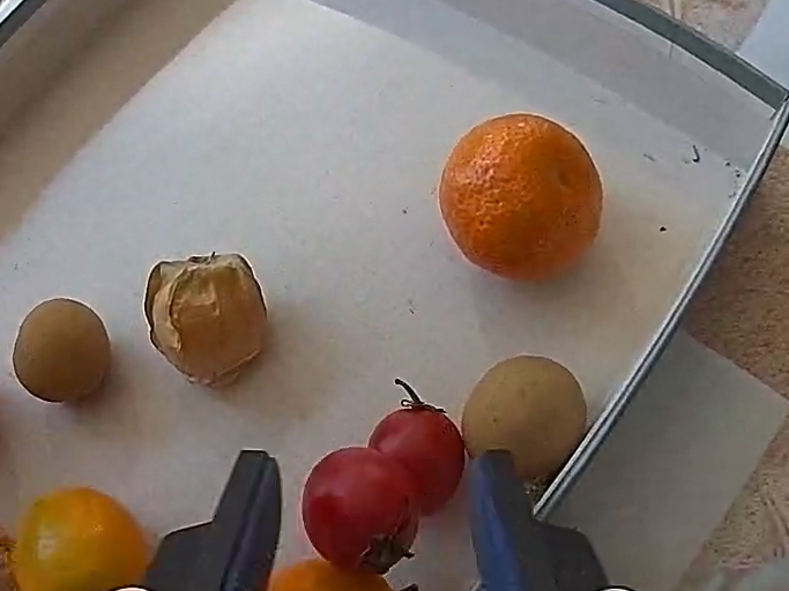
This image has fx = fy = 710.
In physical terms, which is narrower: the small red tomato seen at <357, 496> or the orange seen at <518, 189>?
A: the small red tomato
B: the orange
A

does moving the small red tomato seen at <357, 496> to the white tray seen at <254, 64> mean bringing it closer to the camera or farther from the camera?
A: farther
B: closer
A

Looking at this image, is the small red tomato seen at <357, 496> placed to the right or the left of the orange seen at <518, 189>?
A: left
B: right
A

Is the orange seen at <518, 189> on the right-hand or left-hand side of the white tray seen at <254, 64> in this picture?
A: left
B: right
B

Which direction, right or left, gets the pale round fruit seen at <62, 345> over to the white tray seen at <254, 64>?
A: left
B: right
B

